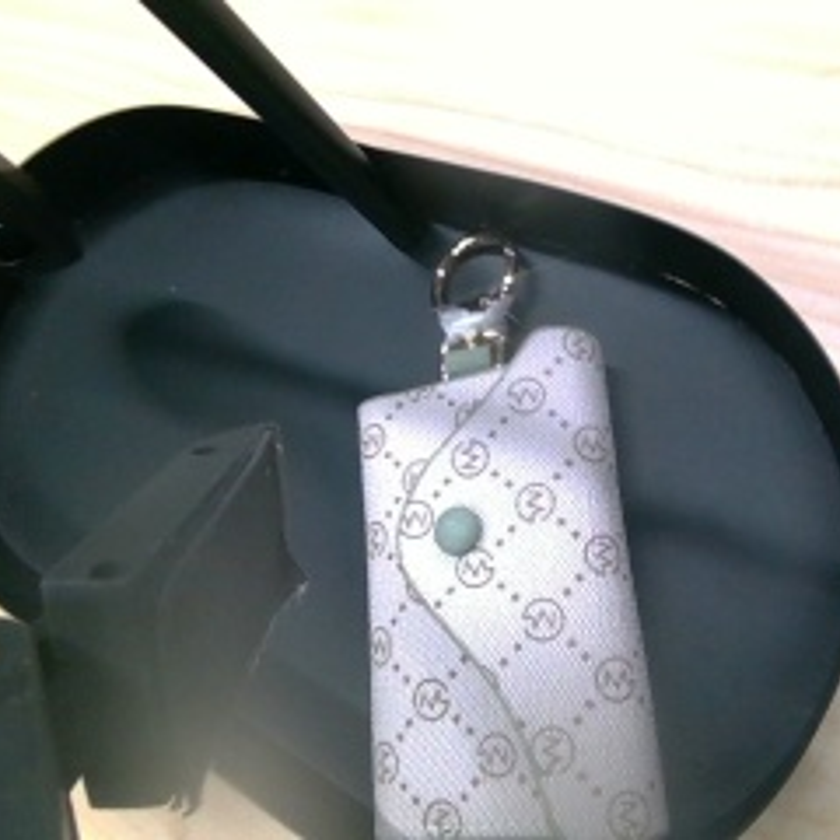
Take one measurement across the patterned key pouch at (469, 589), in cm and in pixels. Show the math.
True size ≈ 5.9 cm
Edge pixels: (367, 594), (633, 581)
Apparent size = sqrt((633 - 367)^2 + (594 - 581)^2) = 266 px
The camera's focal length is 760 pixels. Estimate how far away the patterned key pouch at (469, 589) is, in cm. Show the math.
Distance from the camera = focal length * true size / apparent size = 760 * 5.9 / 266 = 16.9 cm
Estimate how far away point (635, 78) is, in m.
0.221
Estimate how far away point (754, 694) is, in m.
0.160
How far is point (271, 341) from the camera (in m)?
0.231
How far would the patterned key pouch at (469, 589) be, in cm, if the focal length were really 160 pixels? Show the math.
Distance from the camera = focal length * true size / apparent size = 160 * 5.9 / 266 = 3.5 cm
